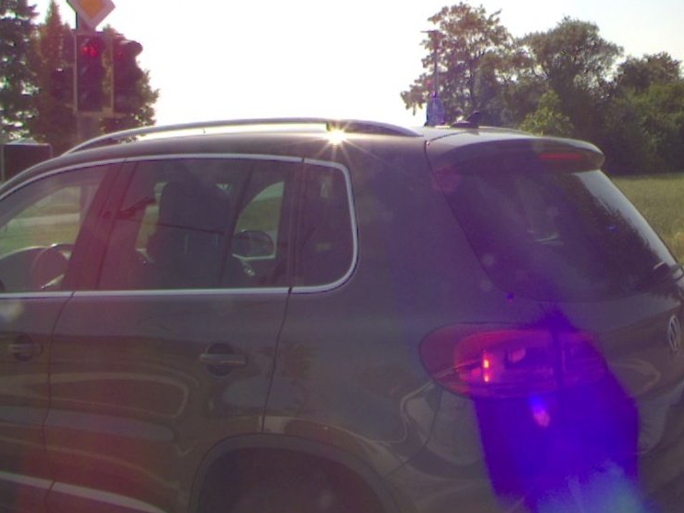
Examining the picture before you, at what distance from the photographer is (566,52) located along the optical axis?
47059 mm

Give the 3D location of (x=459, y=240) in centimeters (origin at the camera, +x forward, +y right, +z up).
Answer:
(241, 32, 4)

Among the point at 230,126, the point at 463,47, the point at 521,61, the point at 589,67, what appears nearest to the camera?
the point at 230,126

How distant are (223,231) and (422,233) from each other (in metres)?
0.66

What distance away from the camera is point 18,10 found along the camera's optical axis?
208 feet

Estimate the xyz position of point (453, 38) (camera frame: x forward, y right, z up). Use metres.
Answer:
(68.60, 8.65, 16.34)

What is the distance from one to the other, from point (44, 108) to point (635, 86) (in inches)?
1445

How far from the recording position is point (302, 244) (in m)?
2.67

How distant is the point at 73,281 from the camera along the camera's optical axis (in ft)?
10.2

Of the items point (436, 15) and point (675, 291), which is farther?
point (436, 15)

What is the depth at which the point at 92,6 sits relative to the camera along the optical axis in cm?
1449

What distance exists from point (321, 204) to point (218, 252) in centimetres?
36

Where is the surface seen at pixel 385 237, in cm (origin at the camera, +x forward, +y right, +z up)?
(252, 12, 5)

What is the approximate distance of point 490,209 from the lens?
2.44 m

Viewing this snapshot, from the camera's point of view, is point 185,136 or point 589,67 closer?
point 185,136

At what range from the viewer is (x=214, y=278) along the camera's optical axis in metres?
2.86

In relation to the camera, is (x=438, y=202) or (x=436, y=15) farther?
(x=436, y=15)

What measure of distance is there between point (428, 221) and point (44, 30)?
2512 inches

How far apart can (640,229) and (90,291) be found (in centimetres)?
188

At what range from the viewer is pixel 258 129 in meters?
3.13

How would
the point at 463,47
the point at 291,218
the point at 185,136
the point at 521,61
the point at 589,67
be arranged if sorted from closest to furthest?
1. the point at 291,218
2. the point at 185,136
3. the point at 589,67
4. the point at 521,61
5. the point at 463,47

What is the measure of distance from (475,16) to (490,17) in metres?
1.28

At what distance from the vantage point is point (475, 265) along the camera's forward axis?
2.37m
